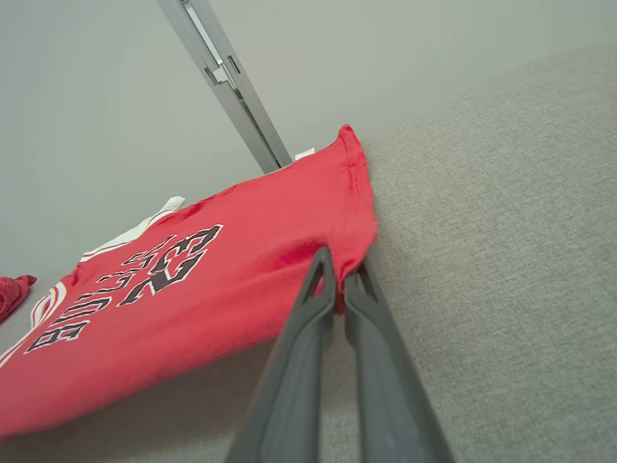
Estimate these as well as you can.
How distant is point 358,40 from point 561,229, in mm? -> About 569 millimeters
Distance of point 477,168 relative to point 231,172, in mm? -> About 618 millimeters
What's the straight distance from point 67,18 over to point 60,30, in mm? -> About 28 millimeters
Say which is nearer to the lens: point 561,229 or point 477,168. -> Point 561,229
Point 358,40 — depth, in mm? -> About 603 millimeters
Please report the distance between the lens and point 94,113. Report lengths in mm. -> About 684 millimeters
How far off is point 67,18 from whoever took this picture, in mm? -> About 581 millimeters
